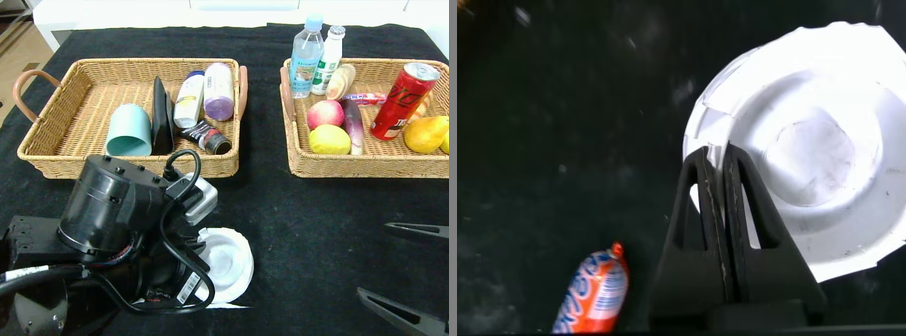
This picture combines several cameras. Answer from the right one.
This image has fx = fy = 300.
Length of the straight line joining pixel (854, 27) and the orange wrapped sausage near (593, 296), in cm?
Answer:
16 cm
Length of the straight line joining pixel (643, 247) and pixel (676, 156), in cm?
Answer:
5 cm
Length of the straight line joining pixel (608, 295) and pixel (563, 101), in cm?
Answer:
10 cm
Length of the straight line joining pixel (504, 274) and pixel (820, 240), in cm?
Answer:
17 cm
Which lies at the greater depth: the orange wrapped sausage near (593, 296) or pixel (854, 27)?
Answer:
the orange wrapped sausage near (593, 296)
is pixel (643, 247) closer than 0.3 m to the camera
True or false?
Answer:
true
